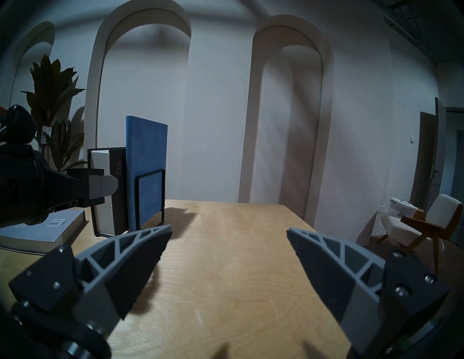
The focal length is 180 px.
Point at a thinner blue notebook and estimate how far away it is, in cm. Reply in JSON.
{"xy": [145, 135], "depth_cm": 32.6}
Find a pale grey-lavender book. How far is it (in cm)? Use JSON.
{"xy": [62, 226], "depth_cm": 29.7}
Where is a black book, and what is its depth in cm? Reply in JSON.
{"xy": [110, 215], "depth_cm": 27.5}
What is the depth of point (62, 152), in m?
1.126
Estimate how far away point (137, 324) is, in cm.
17.5
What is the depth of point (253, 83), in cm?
154.9
